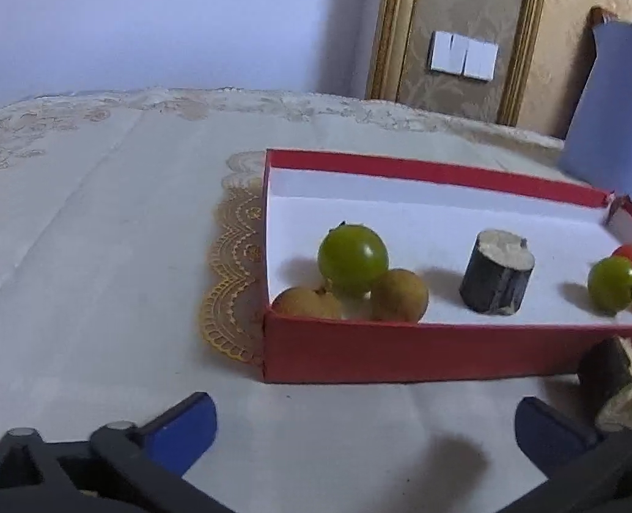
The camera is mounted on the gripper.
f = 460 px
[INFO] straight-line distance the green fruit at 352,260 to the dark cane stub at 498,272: 7.3 cm
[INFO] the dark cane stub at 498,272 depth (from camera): 21.3 cm
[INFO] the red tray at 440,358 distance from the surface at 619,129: 47.2 cm
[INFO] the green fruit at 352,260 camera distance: 21.3 cm
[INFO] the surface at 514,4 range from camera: 88.0 cm
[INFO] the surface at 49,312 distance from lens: 19.2 cm
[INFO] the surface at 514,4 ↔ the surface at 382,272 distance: 99.1 cm
